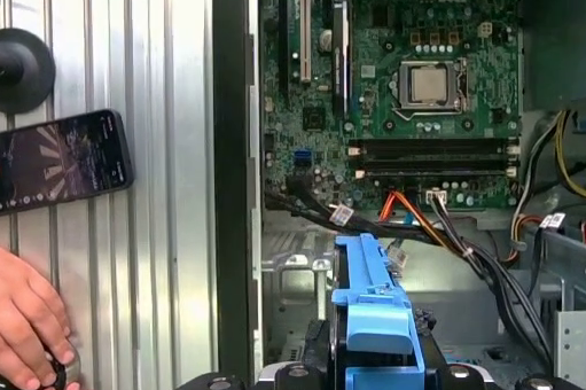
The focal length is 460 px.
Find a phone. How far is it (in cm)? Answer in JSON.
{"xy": [72, 157], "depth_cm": 43.3}
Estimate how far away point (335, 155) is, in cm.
43.0
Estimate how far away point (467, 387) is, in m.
0.104
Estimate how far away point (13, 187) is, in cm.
43.5
